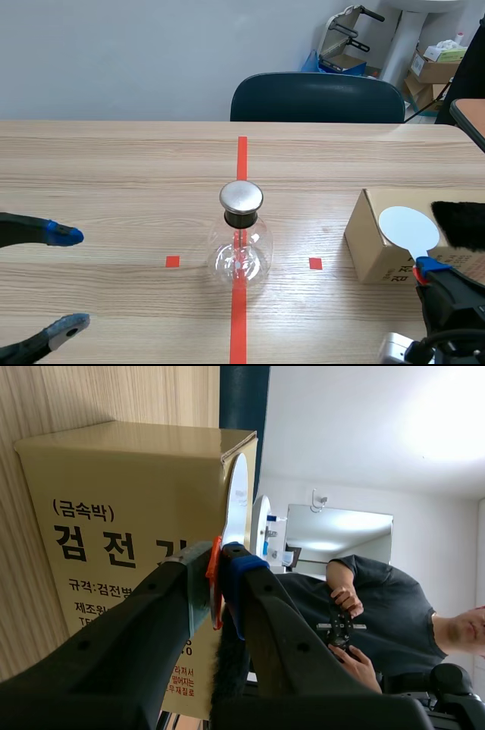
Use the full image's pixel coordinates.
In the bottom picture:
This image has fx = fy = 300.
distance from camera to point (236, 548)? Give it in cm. 11.9 cm
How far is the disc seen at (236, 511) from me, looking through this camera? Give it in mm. 149 mm
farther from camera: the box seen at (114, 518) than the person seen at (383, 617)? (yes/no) No
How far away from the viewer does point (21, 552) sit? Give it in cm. 15.1 cm
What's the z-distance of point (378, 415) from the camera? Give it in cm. 179.7 cm
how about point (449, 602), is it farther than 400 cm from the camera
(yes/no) No
